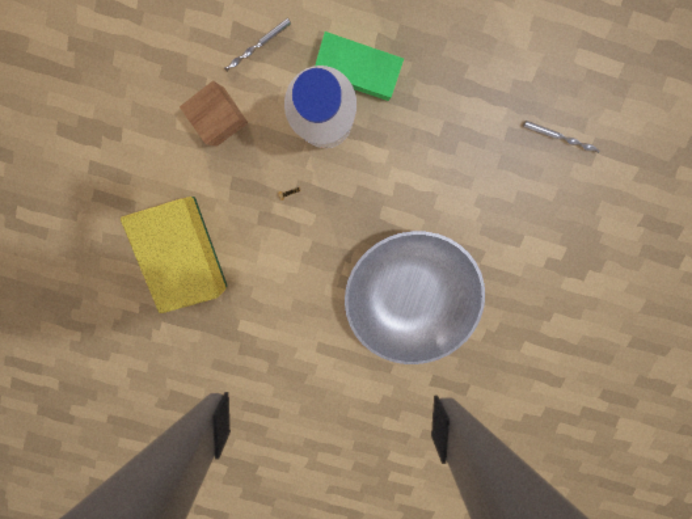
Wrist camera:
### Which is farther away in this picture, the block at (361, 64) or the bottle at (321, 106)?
The block

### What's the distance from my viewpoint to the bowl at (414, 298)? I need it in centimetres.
~45.3 centimetres

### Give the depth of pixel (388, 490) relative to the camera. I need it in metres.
~0.508 metres

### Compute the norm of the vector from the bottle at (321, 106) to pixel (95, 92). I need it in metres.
~0.273 metres

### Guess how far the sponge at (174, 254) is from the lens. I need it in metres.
~0.408 metres

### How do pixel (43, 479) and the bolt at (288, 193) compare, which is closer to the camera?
The bolt at (288, 193)

